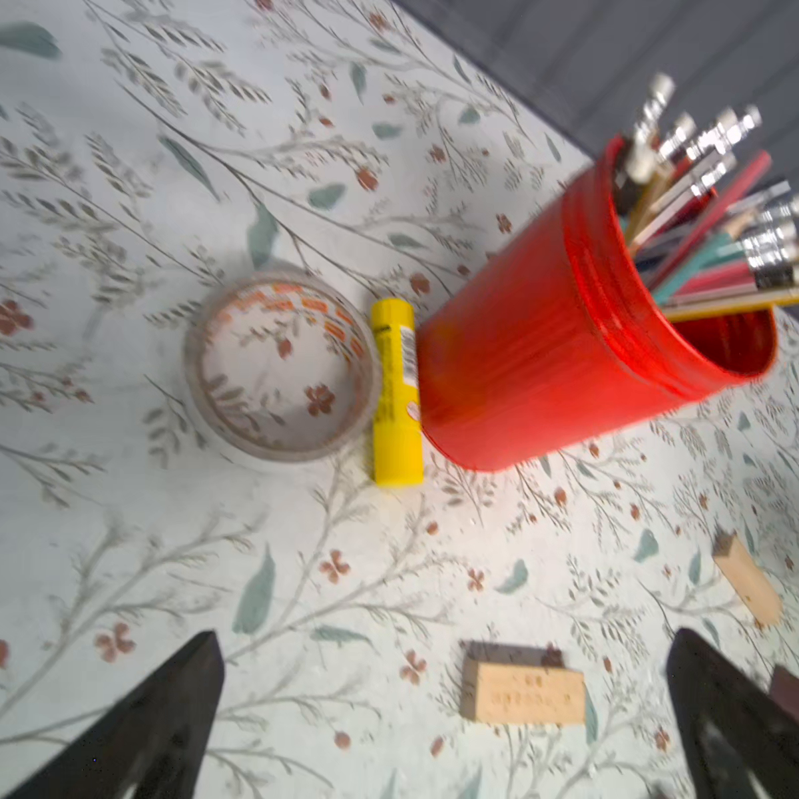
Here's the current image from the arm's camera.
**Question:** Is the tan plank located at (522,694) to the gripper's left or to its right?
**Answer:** right

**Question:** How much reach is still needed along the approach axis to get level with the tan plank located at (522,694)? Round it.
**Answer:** 3 in

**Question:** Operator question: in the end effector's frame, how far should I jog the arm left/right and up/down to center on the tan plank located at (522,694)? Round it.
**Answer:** right: 2 in and down: 6 in

